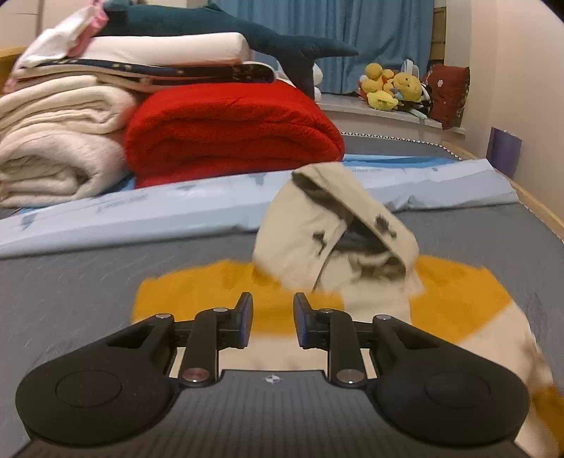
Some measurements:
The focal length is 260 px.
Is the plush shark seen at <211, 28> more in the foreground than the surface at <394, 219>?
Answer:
No
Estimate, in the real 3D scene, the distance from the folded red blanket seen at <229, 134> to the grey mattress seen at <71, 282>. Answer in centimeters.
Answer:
46.4
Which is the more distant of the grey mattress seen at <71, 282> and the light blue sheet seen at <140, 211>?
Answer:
light blue sheet
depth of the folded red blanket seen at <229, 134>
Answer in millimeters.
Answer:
566
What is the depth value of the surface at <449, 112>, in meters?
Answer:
1.059
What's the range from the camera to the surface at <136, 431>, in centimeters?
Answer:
3.6
